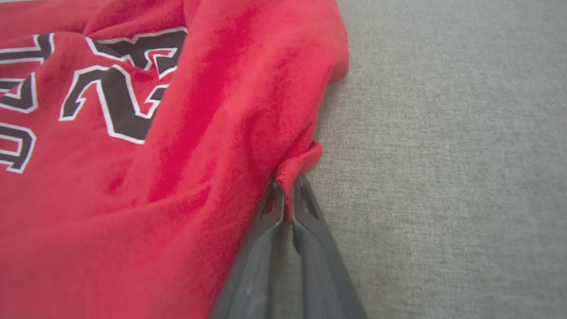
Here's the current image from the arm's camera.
In this picture, how far from the camera is pixel (428, 242), in cm?
=> 8.0 cm
Check whether the distance from the camera to pixel (226, 115) exceeds 4 cm. Write 1 for yes and 0 for no.
=> 1
the depth at pixel (458, 160), in cm?
=> 9.6 cm
Work out how far pixel (375, 145) is from the camera's viewpoint. In cm, please.
=> 10.7 cm
Does the gap between the lens and pixel (181, 149) exceed 7 cm? Write 1 for yes and 0 for no.
=> 1
Say how much deeper pixel (488, 71) sits than pixel (86, 255). In cm, please.
=> 3.4 cm
